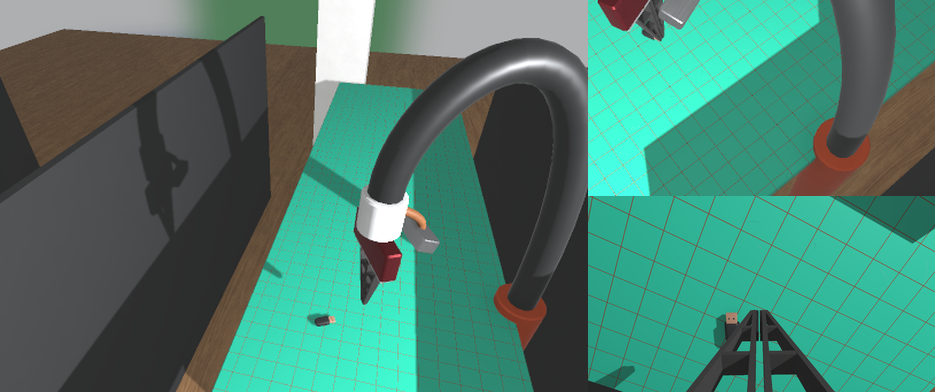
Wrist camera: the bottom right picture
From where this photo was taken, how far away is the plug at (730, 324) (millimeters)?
235 mm

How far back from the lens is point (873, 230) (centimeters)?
20.8 cm

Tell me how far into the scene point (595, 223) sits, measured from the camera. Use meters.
0.203 m

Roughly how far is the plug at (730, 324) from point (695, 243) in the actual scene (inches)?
3.7 in

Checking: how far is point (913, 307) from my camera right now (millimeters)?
239 mm

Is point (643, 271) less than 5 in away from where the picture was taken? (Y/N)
N

